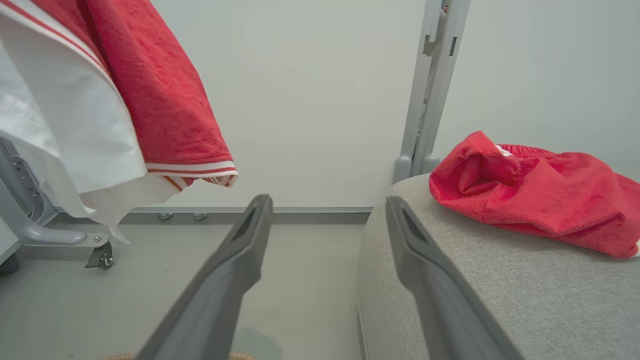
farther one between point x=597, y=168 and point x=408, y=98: Point x=408, y=98.
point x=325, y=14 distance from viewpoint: 0.606 meters.
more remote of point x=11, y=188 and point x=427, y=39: Point x=11, y=188.
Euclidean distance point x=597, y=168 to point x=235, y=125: 0.656 meters.
